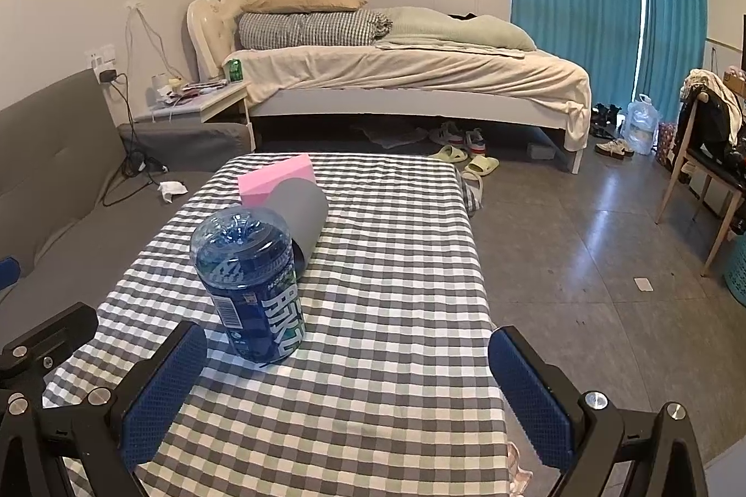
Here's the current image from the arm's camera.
Which has the larger distance to the camera, the pink block or the blue-labelled bottle?
Answer:
the pink block
How about the blue-labelled bottle, does it exceed 12 centimetres across? Yes or no?
Answer:
no
Quick check: how far is the blue-labelled bottle at (240, 248) from the pink block at (255, 184) in cm?
Answer:
22 centimetres
